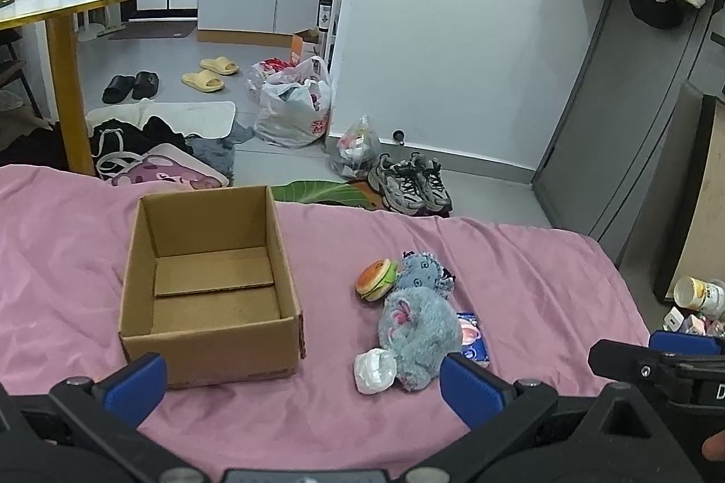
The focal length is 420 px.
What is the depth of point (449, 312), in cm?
40.0
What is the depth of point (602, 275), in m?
0.554
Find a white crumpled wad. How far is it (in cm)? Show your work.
Location: (374, 370)
Edges: (354, 375), (396, 366)
Size in pixels = √((396 - 354)² + (375 - 366)²) = 43 px
Physical size ≈ 4.2 cm
Distance from the camera = focal length × physical size / size in pixels = 420 × 4.2 / 43 = 41.0 cm
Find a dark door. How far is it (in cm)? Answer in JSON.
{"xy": [648, 104], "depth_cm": 91.1}
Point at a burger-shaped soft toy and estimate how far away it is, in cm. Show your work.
Location: (376, 279)
Edges: (360, 299), (394, 260)
Size in pixels = √((394 - 360)² + (299 - 260)²) = 52 px
Physical size ≈ 6.2 cm
Distance from the camera = focal length × physical size / size in pixels = 420 × 6.2 / 52 = 50.1 cm
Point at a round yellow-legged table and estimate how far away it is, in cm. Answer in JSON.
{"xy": [65, 66], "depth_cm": 84.4}
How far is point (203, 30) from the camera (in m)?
2.317
